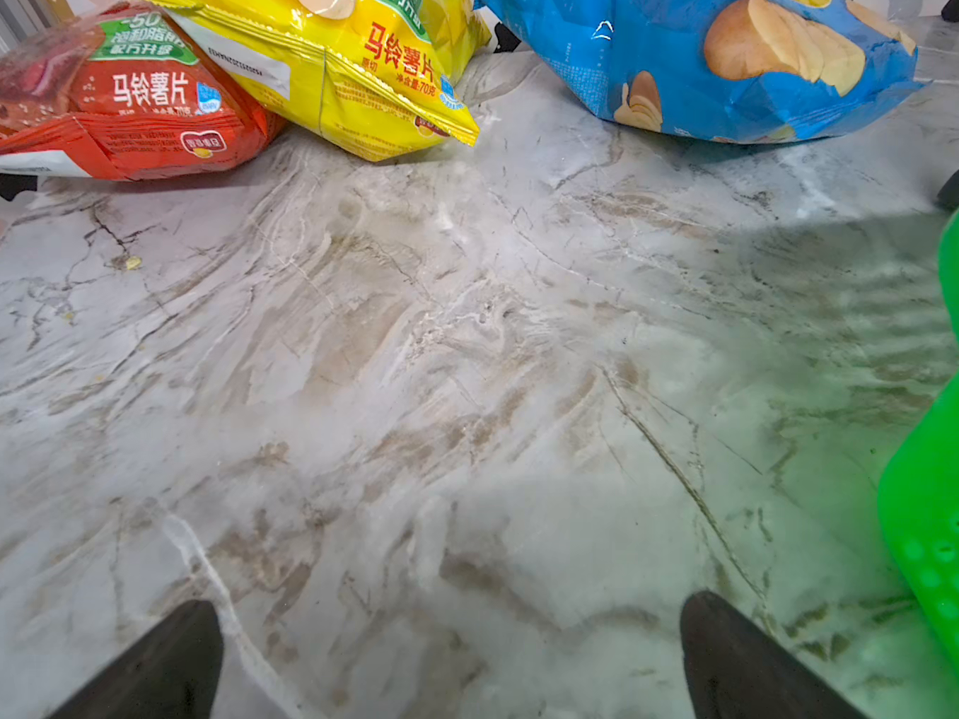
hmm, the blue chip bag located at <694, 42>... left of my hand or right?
Right.
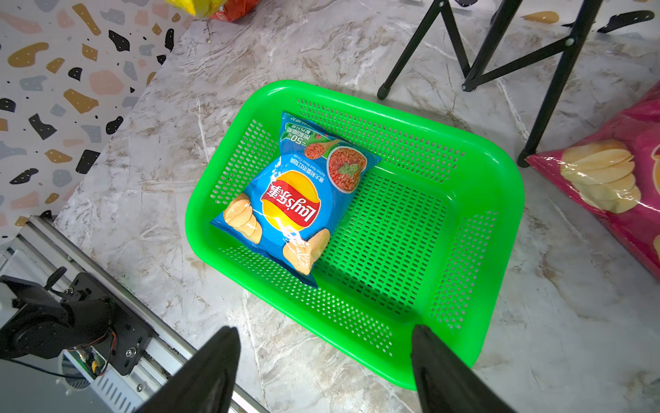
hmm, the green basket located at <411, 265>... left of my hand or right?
Right.
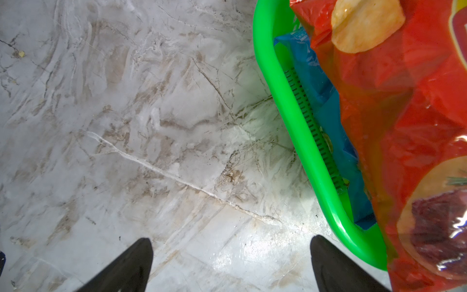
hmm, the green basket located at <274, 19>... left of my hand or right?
Right.
